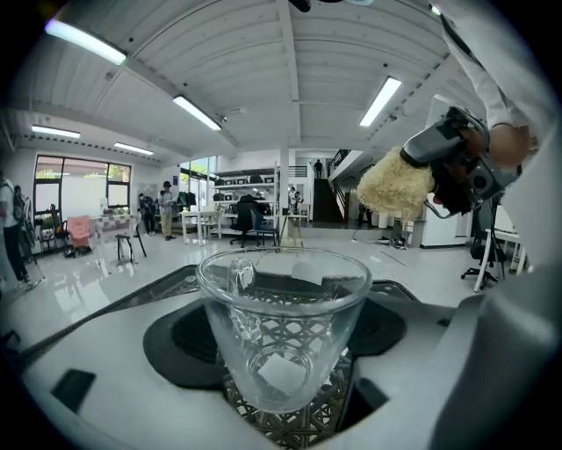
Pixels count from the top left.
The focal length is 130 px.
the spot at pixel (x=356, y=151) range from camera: 374 centimetres
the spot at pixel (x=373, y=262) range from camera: 196 centimetres
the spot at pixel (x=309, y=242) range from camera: 329 centimetres
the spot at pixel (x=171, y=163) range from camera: 385 centimetres
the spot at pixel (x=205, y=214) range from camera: 274 centimetres
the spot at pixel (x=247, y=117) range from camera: 243 centimetres
